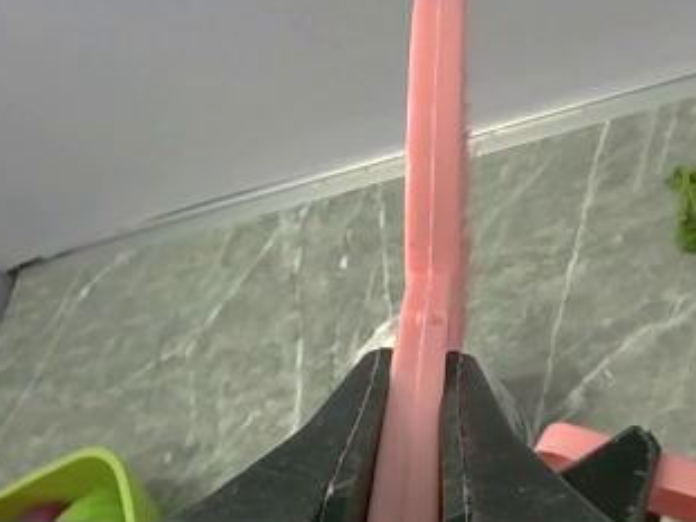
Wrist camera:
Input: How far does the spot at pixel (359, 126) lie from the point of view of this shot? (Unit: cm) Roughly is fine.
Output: 90
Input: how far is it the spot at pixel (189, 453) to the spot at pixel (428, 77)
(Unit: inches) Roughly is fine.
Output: 30
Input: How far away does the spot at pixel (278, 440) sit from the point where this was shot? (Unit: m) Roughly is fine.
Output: 0.81
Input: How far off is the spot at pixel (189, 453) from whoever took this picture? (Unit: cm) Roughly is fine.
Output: 86
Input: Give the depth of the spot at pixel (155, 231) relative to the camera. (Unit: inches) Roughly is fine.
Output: 42
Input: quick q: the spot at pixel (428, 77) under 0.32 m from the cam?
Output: Yes.
